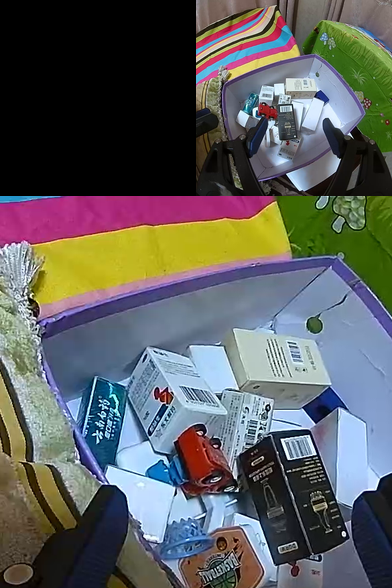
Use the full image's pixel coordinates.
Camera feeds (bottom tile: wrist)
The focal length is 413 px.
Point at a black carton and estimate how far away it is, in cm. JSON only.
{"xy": [299, 499], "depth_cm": 24.9}
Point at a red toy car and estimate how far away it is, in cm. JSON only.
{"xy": [204, 462], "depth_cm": 25.2}
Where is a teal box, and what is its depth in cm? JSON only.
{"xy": [105, 417], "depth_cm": 25.9}
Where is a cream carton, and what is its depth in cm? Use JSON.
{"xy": [279, 360], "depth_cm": 35.1}
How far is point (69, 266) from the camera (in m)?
0.212
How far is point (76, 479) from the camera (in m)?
0.117
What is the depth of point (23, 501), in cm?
9.2
